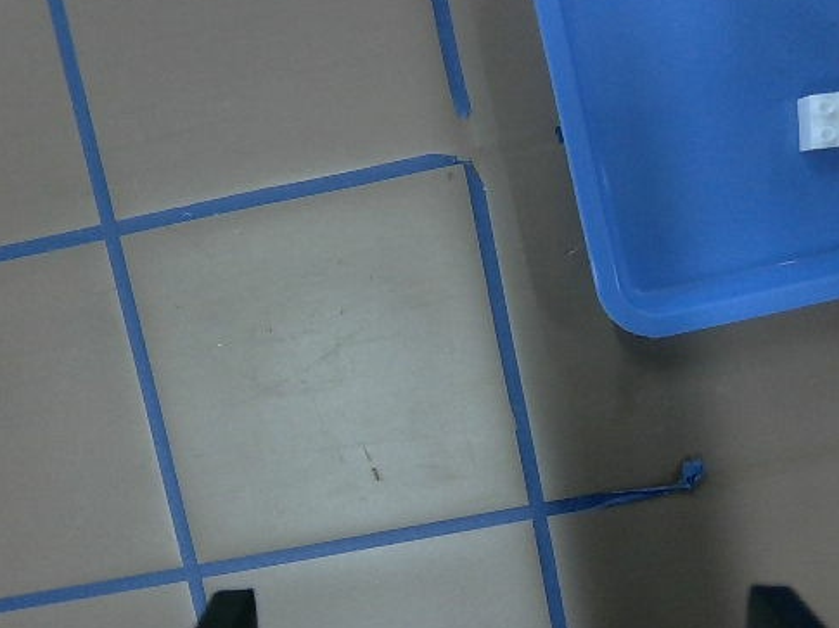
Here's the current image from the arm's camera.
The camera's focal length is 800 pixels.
How far are the pincers' tips from the blue tray at <694, 11>?
A) 189.4 centimetres
B) 20.8 centimetres
C) 43.4 centimetres
D) 90.6 centimetres
Answer:
C
